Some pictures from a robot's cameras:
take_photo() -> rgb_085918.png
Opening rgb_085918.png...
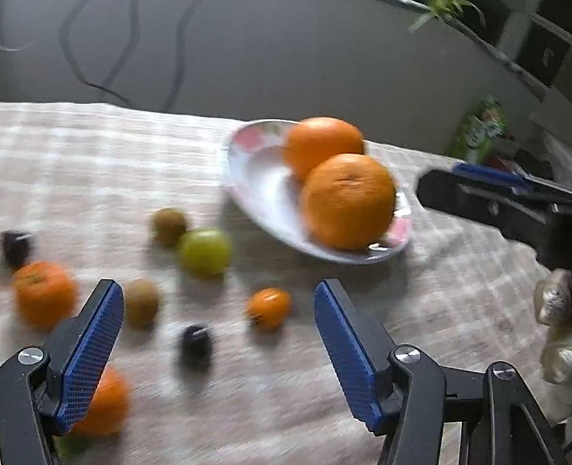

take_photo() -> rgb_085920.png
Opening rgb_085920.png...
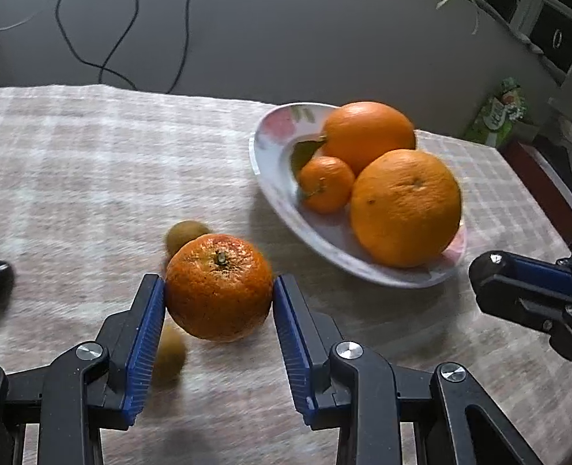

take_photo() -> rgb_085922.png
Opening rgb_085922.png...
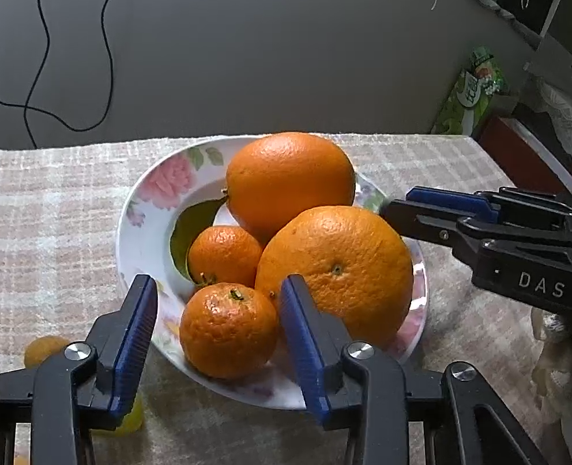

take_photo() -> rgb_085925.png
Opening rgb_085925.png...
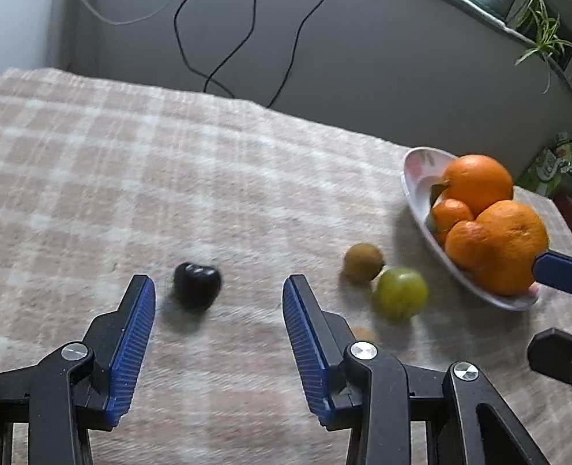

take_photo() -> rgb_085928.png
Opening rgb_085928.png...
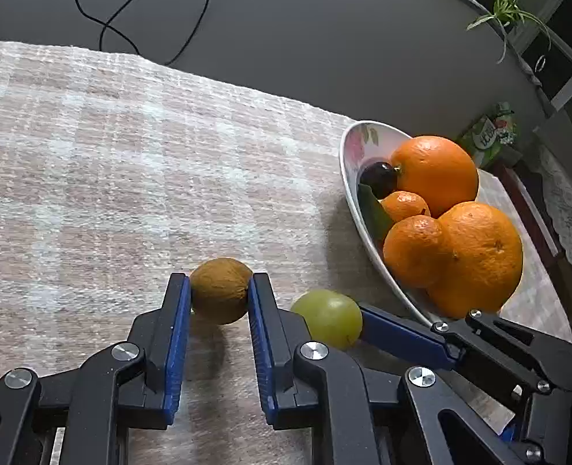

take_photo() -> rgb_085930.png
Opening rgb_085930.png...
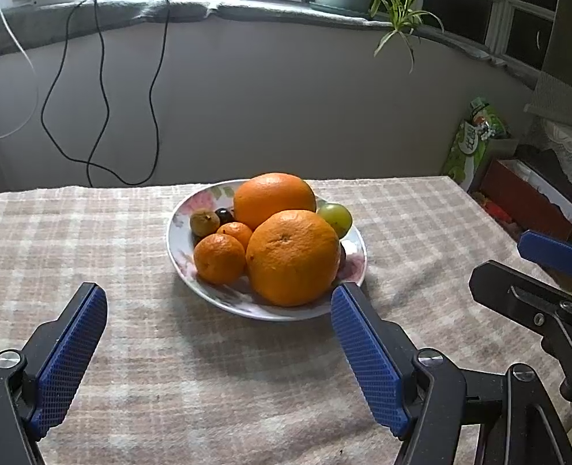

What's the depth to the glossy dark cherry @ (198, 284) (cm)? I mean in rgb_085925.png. Its depth is about 16.8 cm.
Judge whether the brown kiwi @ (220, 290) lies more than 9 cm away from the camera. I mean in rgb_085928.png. Yes
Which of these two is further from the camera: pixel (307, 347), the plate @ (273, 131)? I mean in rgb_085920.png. The plate @ (273, 131), I'd say.
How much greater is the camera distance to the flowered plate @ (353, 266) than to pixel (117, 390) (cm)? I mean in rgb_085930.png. Estimated 10.5 cm.
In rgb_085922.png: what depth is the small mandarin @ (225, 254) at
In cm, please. 16.6 cm.
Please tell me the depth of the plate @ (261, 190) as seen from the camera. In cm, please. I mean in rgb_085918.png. Its depth is about 29.9 cm.
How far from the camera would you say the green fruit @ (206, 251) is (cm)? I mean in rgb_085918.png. 22.0 cm or so.
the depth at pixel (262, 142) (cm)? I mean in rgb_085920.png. Maybe 23.4 cm.
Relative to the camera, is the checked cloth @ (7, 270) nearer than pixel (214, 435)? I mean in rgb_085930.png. No
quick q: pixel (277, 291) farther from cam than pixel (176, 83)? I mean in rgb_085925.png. No
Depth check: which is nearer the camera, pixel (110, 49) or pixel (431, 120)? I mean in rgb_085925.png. That's pixel (110, 49).
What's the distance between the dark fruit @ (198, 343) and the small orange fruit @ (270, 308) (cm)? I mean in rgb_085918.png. Somewhere around 5.1 cm.
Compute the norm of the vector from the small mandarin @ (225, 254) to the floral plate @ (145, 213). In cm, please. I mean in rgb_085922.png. Estimated: 5.2 cm.
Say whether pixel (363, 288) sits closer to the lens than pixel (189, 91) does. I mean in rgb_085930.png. Yes
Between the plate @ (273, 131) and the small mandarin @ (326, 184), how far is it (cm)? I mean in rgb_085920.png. Close to 6.1 cm.
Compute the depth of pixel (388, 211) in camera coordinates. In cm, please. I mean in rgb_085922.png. It's 18.8 cm away.
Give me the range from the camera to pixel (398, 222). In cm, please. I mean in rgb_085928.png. Around 18.8 cm.
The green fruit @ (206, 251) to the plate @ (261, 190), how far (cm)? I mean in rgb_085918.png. The distance is about 9.7 cm.
